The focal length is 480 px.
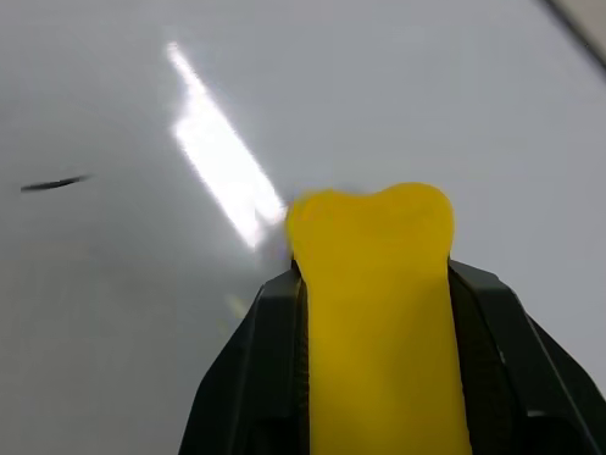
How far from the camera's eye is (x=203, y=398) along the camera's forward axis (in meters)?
0.06

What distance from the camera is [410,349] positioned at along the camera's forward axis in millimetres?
82

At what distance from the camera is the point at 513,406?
60 millimetres

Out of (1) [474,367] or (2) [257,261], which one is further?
(2) [257,261]

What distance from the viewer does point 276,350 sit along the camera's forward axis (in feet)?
0.22

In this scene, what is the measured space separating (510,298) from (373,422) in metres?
0.03

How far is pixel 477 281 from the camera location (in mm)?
83

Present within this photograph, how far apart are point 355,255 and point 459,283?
2.0 centimetres

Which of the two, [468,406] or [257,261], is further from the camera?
[257,261]

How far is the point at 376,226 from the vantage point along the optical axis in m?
0.09

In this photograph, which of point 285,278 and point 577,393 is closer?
point 577,393

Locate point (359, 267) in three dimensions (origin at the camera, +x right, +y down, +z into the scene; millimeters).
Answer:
(11, 8, 89)

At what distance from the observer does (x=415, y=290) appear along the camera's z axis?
3.44 inches

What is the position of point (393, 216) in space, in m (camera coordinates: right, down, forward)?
(0.018, -0.002, 0.095)

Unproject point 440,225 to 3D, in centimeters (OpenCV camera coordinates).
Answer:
(2.7, 0.0, 9.3)

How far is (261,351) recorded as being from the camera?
68mm

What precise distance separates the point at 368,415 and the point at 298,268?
3.0cm

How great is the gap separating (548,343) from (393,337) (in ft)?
0.08

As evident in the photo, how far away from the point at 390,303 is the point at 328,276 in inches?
0.49

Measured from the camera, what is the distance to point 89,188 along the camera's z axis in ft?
0.36
